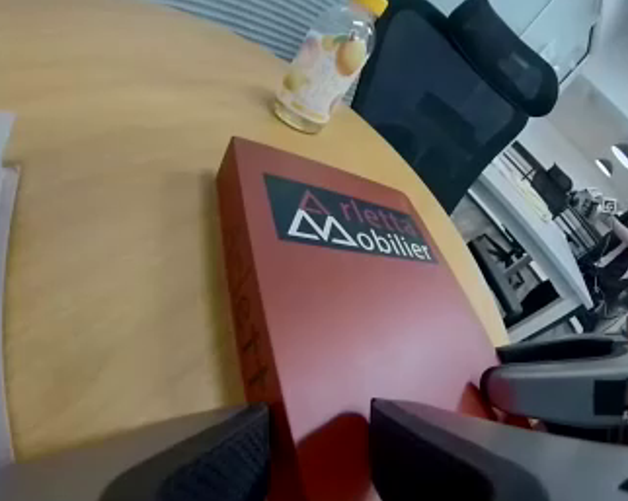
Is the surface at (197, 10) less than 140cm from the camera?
yes
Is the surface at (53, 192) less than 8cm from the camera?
no
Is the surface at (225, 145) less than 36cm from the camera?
yes
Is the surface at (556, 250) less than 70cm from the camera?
no
